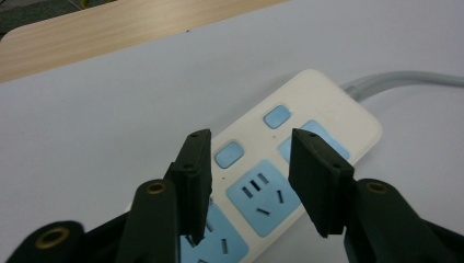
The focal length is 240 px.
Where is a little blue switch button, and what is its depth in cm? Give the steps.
Position in the image: (229, 155)
Edge pixels: (218, 163), (239, 146)
Size in the image = sqrt((239 - 218)^2 + (163 - 146)^2) = 27 px
True size: about 1.7 cm
Distance = focal length * true size / size in the image = 240 * 1.7 / 27 = 15.1 cm
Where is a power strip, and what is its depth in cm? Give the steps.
Position in the image: (256, 207)
Edge pixels: (222, 132), (301, 213)
Size in the image = sqrt((301 - 222)^2 + (213 - 132)^2) = 113 px
True size: about 6.9 cm
Distance = focal length * true size / size in the image = 240 * 6.9 / 113 = 14.7 cm
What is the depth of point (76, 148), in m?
0.187
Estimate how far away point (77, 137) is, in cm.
19.1
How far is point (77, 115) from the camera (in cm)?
19.9
